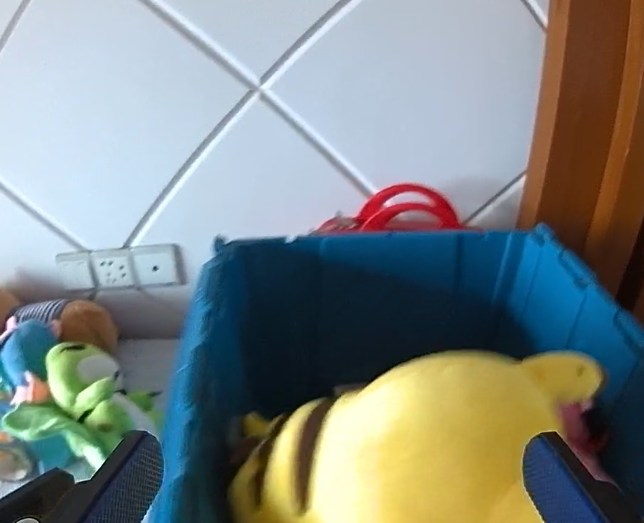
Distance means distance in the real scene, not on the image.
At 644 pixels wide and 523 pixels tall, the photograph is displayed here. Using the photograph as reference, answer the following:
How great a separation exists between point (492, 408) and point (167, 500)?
185mm

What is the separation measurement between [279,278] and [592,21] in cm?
57.7

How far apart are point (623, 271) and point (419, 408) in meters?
0.675

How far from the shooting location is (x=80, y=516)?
6.7cm

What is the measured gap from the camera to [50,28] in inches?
21.30

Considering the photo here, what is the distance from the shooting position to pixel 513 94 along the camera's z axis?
0.650 metres

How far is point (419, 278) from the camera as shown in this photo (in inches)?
20.90

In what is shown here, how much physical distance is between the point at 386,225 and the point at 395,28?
0.309 meters

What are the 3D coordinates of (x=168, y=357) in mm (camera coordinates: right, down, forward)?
(-282, 171, 757)

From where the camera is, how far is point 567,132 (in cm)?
56.9

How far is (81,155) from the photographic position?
65.7cm

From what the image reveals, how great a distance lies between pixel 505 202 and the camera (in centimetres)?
75.0

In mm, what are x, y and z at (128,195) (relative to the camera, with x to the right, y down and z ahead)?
(-333, -119, 702)

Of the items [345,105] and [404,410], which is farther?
[345,105]

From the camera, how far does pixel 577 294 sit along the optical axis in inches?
16.48

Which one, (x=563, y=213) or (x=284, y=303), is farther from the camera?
(x=563, y=213)

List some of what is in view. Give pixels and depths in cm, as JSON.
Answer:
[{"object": "yellow plush", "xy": [396, 475], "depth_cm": 17.8}]
